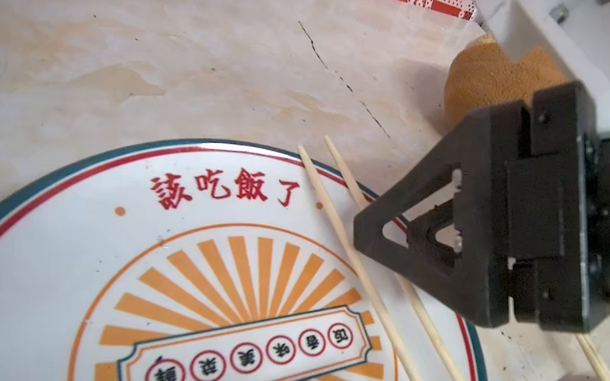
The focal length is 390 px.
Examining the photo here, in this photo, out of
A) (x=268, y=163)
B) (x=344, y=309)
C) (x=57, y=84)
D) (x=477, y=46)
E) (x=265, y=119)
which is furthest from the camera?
(x=477, y=46)

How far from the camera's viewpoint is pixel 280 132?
27.7cm

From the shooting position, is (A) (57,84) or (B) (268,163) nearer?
(B) (268,163)

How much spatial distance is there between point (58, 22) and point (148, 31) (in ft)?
0.151

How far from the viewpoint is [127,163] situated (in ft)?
0.639

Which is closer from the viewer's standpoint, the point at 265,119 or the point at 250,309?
the point at 250,309

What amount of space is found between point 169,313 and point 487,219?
0.129m

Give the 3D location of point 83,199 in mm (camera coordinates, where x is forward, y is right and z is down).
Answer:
(181, -83, 5)

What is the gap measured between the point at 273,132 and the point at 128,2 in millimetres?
133

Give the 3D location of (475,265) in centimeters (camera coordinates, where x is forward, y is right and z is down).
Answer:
(11.6, 5.5, 2.2)

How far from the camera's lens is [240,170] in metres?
0.218

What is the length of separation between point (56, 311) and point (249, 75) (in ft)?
0.648

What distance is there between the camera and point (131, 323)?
0.538ft

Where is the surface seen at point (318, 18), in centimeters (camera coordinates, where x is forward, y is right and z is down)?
(41.1, 1.9, -15.4)

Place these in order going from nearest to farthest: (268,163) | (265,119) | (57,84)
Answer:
(268,163) < (57,84) < (265,119)

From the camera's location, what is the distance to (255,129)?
0.272 metres

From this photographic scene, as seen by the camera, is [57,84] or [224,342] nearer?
[224,342]

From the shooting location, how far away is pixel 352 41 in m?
0.406

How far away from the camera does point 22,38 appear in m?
0.264

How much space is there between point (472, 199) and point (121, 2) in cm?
28.6

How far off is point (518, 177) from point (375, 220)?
2.76 inches

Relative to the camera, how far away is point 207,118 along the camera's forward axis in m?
0.265

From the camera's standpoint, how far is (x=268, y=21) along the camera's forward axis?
37.2cm
